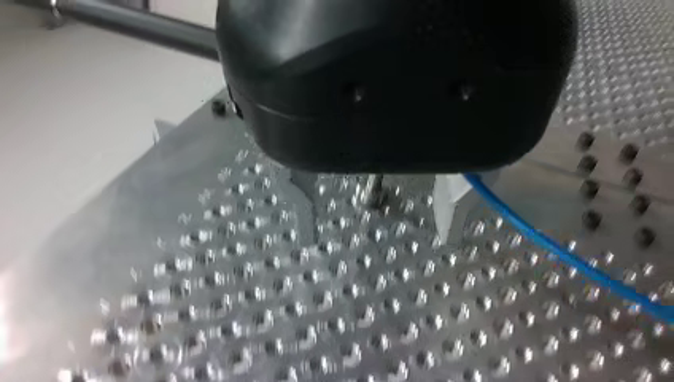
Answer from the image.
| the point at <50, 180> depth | 1293 mm |
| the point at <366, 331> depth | 210 mm |
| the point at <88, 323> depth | 199 mm |
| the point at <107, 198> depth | 253 mm |
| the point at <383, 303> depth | 222 mm |
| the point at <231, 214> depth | 254 mm |
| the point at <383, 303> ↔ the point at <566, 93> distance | 281 mm |
